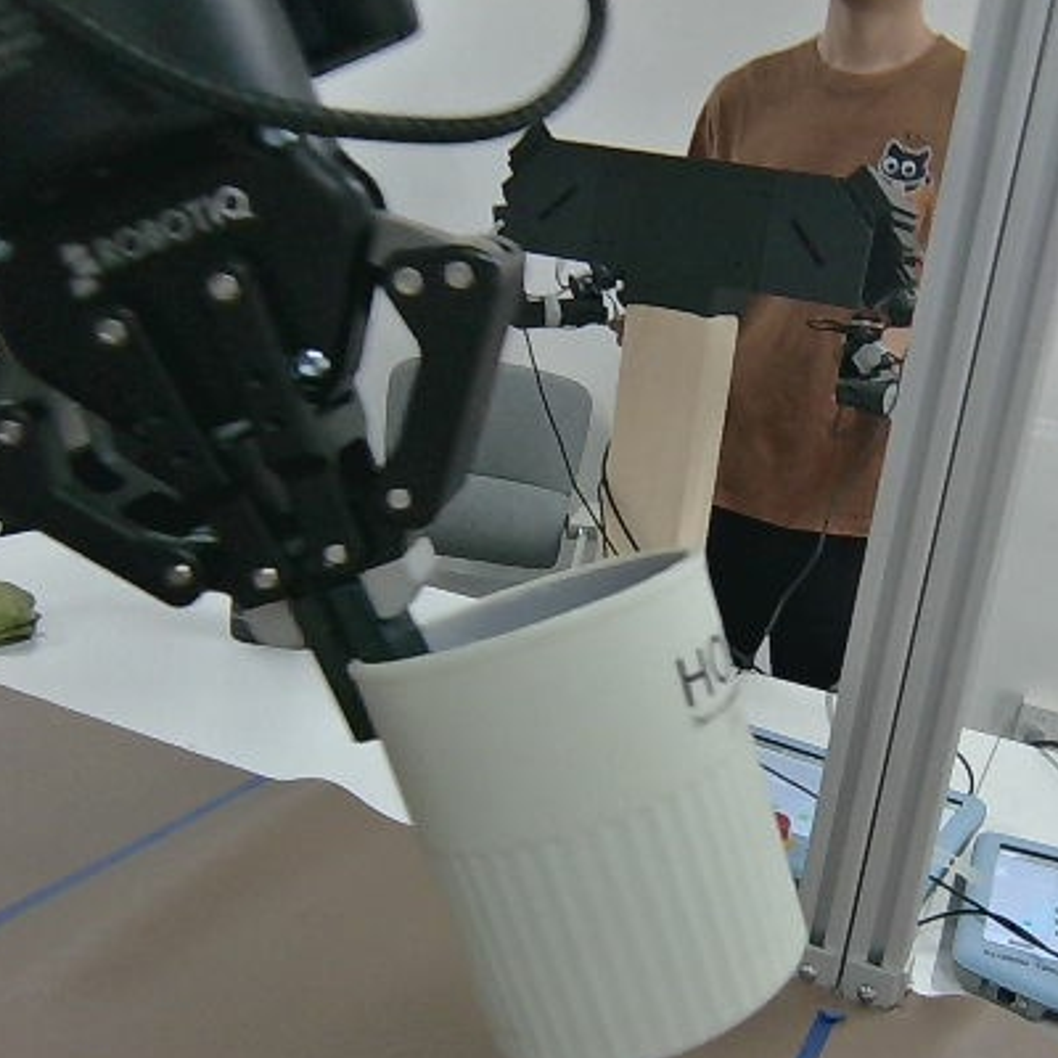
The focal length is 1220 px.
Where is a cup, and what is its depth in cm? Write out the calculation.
Position in the image: (564, 739)
Edges: (439, 881), (754, 758)
Size in pixels = √((754 − 439)² + (881 − 758)²) = 338 px
Real size ≈ 7.0 cm
Depth = focal length × real size / size in pixels = 1220 × 7.0 / 338 = 25.3 cm
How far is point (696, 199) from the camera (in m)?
1.22
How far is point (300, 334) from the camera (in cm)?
24.0
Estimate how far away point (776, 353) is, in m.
1.61
